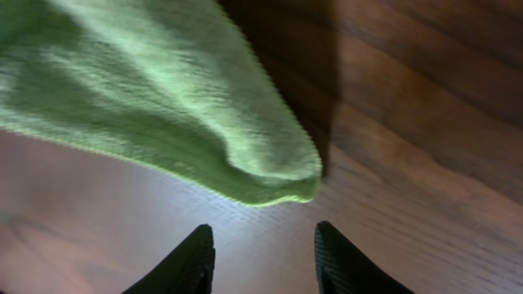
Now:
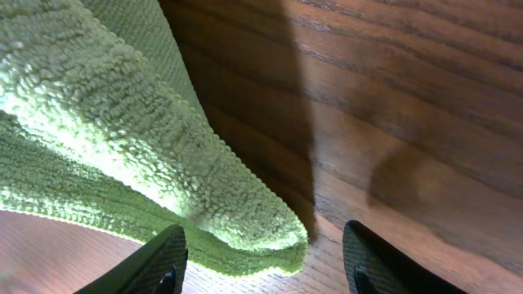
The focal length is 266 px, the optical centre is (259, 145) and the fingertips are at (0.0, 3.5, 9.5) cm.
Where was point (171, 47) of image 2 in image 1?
out of view
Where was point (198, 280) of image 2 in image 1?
[210, 209]
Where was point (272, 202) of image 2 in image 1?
[299, 133]
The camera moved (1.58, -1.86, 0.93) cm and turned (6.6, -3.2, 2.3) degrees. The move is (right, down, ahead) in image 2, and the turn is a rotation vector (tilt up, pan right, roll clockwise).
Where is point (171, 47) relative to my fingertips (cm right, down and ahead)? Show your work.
Match in image 1: out of view, so can't triangulate
Estimated depth ≈ 10.6 cm
Right of the camera = (x - centre x) * depth / focal length = (171 - 259) * 10.6 / 266 = -3.5 cm
Down from the camera = (y - centre y) * depth / focal length = (47 - 145) * 10.6 / 266 = -3.9 cm
Offset = (right, down, depth) - fingertips = (-3.5, -3.9, 10.6) - (0.0, 3.5, 9.5) = (-3.5, -7.4, 1.1) cm
Would the fingertips close on that exact spot? no
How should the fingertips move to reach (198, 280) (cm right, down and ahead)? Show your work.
Match in image 1: (210, 209)
Lens distortion: small
Without the rotation = (210, 209) rotated by (-6.6, 3.2, -2.3) degrees = (227, 243)
Parallax in y = 243 - 280 = -37 px
Pixels from centre = 243 - 145 = 98 px
Depth = (focal length * move down - pixels from centre * move ahead) / parallax = (266 * (-1.86) - 98 * 0.93) / (-37) = (-494.76 - 91.14) / (-37) = -585.9 / (-37) = 15.8 cm
Right of the camera = (x - centre x) * depth / focal length = (198 - 259) * 15.8 / 266 = -3.6 cm
Down from the camera = (y - centre y) * depth / focal length = (280 - 145) * 15.8 / 266 = 8.0 cm
Offset = (right, down, depth) - fingertips = (-3.6, 8.0, 15.8) - (0.0, 3.5, 9.5) = (-3.6, 4.5, 6.3) cm
Would the fingertips close on that exact spot? no
